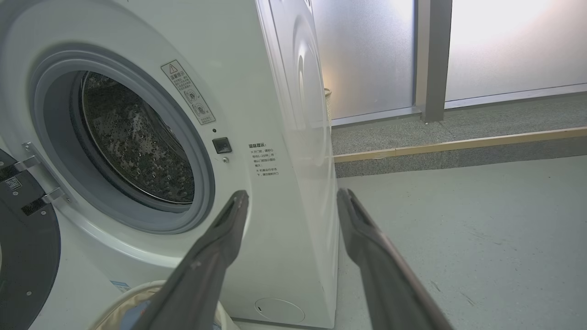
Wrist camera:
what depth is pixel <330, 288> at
About 46.9 cm
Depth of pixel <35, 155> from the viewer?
About 40.1 cm
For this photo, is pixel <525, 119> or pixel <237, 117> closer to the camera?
Pixel <237, 117>
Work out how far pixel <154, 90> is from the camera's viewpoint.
About 28.4 cm
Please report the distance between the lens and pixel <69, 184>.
About 42.6 cm
